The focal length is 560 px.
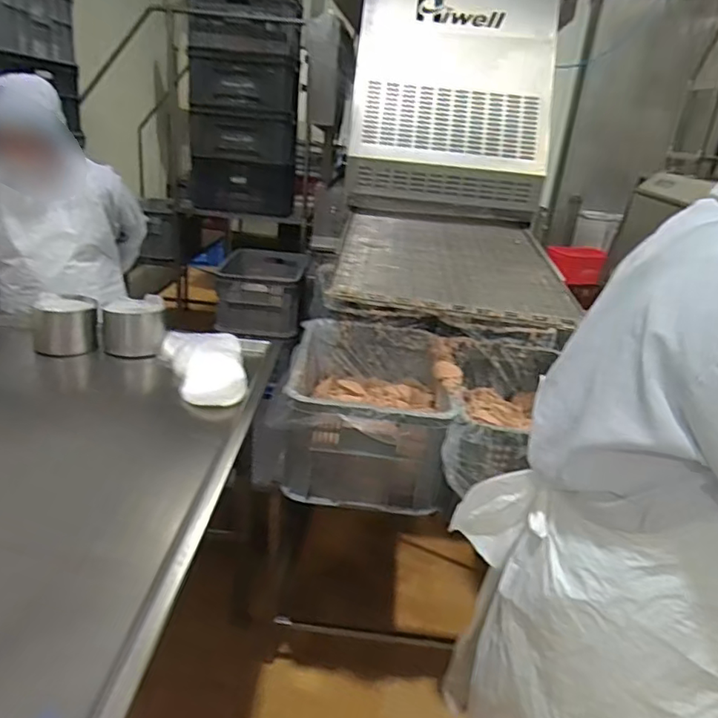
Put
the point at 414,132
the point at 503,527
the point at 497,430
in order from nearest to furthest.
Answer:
the point at 503,527 < the point at 497,430 < the point at 414,132

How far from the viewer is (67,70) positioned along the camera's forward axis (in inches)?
92.36

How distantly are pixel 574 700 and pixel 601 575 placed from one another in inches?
7.40

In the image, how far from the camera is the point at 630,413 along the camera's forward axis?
64.7 centimetres

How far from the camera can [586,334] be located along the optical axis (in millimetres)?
781

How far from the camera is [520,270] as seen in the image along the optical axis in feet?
5.165

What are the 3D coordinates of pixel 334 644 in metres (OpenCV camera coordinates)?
(-0.066, 0.777, 1.539)

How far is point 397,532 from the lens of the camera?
2087 millimetres

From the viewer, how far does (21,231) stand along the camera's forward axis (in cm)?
164.6

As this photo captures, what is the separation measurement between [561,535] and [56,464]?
121.6 cm

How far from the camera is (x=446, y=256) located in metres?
1.685

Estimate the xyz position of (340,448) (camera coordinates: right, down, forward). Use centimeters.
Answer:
(-4.0, 18.7, 118.4)

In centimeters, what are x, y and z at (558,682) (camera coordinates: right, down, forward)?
(26.8, 43.4, 76.5)

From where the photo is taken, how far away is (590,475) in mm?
698

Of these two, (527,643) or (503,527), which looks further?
(503,527)

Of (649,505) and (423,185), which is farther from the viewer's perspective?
(423,185)

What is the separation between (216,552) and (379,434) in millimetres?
768

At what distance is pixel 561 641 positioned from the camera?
74.6 centimetres

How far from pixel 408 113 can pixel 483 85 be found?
11.22 inches

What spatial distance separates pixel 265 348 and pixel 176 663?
922 millimetres

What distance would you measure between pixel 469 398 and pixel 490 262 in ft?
1.488

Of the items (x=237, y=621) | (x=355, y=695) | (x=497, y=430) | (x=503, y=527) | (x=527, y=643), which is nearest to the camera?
(x=527, y=643)

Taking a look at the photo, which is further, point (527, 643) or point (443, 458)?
point (443, 458)
